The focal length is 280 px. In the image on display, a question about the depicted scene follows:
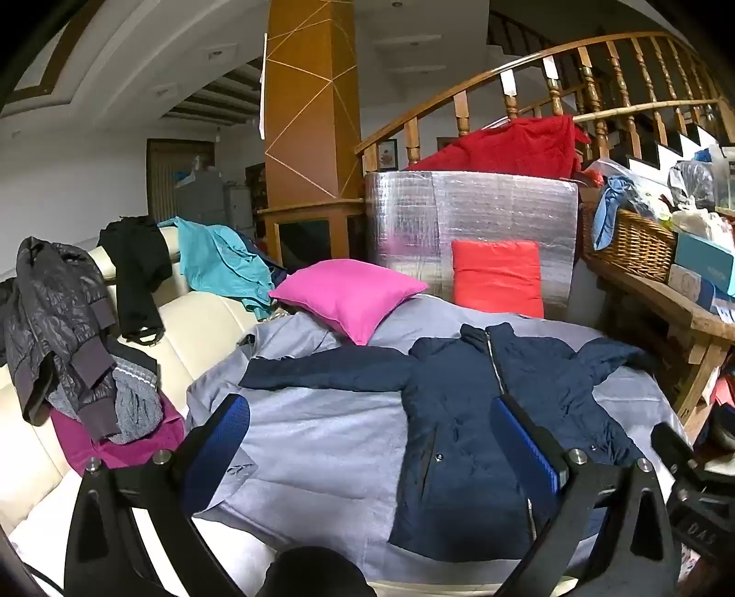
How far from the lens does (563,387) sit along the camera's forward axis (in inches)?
19.31

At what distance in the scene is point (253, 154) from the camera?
4317 millimetres

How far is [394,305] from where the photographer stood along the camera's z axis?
0.888m

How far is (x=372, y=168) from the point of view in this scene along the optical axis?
4.161 feet

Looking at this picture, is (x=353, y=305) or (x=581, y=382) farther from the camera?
(x=353, y=305)

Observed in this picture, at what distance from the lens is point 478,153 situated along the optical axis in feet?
3.432

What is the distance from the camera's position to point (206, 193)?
3.802 metres

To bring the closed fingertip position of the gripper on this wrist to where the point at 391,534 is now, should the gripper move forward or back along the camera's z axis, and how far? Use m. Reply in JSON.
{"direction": "forward", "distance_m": 0.179}

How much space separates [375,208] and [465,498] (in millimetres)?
1207

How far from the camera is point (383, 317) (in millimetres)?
860

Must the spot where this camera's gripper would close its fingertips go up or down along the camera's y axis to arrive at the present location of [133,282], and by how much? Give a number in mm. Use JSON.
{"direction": "up", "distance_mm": 116}

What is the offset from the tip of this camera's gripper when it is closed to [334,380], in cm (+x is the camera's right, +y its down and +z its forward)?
(-7.7, 12.3, 51.9)

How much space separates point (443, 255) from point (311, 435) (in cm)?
101.7

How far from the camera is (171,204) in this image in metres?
3.496

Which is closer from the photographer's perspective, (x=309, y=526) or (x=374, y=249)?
(x=309, y=526)

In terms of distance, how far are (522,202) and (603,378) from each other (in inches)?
33.37

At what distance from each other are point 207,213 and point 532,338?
15.759 feet

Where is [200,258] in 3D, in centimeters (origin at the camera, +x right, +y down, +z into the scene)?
(-56.2, -18.5, 82.2)

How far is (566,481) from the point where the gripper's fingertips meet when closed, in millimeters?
96

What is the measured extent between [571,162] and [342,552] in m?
1.502

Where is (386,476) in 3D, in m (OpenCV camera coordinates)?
(0.031, 0.271, 0.412)

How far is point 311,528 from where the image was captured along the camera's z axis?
323 mm

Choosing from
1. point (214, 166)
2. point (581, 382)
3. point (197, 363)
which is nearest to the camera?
point (581, 382)

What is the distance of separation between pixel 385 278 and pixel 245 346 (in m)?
0.496

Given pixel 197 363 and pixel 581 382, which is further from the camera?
pixel 197 363

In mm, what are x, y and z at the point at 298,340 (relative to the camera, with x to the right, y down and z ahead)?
(-206, 83, 830)

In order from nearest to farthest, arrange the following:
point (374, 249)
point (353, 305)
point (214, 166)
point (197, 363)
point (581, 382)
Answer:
point (581, 382)
point (197, 363)
point (353, 305)
point (374, 249)
point (214, 166)
